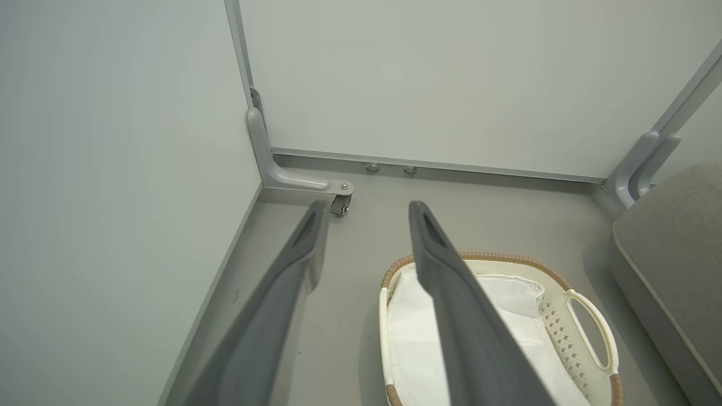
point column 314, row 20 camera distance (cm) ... 50.7
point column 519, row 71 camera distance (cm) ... 55.6
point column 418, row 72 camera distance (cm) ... 56.6
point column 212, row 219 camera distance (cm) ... 42.1
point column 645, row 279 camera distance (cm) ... 46.3
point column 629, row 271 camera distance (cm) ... 49.5
